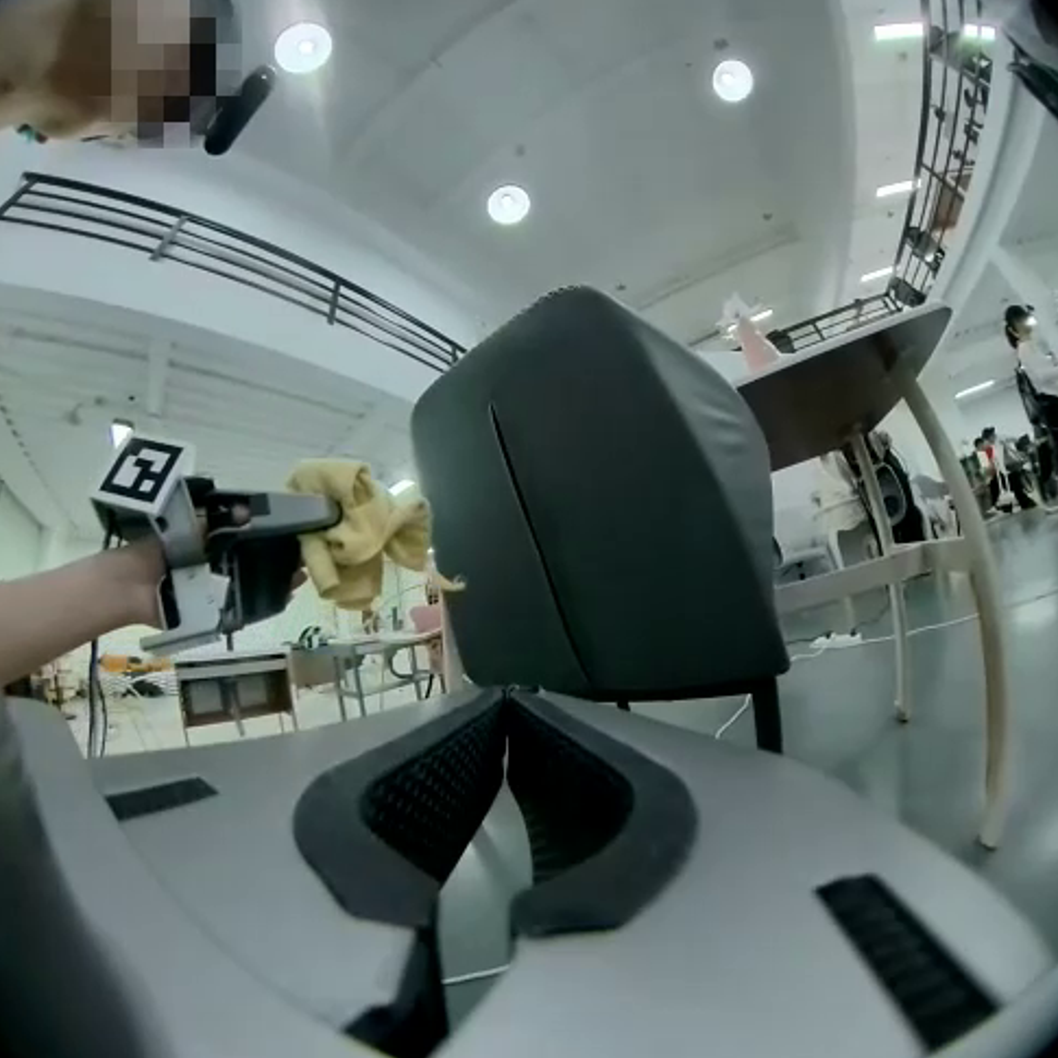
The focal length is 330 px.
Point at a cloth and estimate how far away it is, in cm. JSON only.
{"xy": [358, 529], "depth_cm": 26.8}
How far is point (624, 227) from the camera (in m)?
4.384
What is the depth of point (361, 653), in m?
1.788
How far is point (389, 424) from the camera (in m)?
3.181
